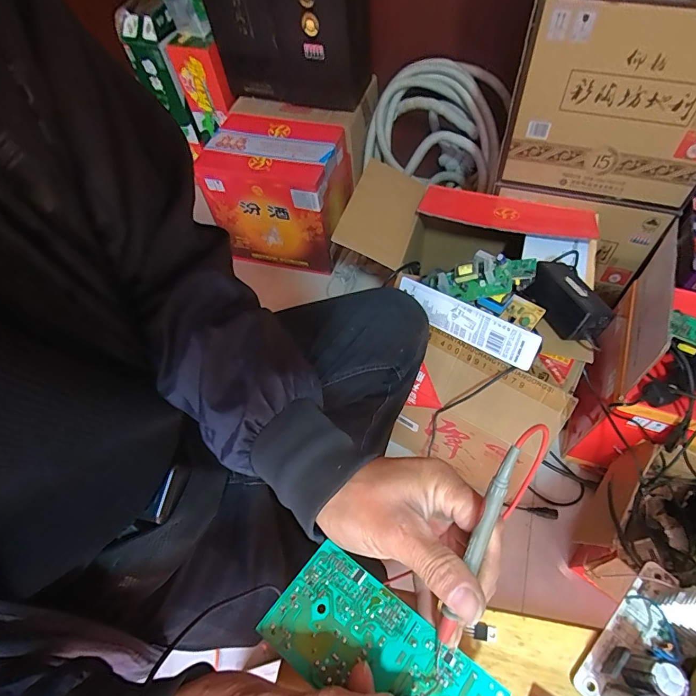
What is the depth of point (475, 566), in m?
0.235
